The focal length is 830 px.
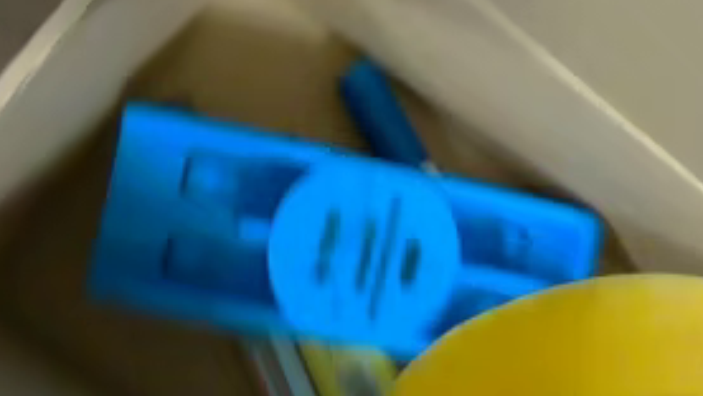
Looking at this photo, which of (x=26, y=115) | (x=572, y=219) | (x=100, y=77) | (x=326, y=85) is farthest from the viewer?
(x=326, y=85)

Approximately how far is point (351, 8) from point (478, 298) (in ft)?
0.299

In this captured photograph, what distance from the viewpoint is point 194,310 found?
0.230 metres

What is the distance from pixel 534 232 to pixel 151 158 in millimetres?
113

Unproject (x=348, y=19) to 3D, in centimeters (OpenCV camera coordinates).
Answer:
(0.0, -5.4, 25.1)

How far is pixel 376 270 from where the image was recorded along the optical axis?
0.762 feet

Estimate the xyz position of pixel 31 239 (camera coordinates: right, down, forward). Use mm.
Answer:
(-95, 13, 261)

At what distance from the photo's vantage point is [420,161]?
0.876ft

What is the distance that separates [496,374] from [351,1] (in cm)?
17.0

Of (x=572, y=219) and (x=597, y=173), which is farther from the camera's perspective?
(x=572, y=219)

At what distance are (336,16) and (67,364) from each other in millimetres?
133

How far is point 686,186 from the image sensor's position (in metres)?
0.185

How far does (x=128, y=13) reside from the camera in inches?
7.77

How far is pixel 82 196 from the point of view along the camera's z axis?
263mm

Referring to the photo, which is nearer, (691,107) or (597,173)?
(691,107)

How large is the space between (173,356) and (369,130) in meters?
0.094

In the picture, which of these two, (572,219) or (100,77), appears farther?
(572,219)

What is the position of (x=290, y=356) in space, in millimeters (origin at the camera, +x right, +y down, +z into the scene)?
(-18, 49, 260)

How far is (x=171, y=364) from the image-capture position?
0.872 ft

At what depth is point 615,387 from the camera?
0.071 meters

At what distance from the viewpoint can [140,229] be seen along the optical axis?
0.785 feet

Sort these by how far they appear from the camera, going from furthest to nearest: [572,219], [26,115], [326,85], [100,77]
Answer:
[326,85]
[572,219]
[100,77]
[26,115]
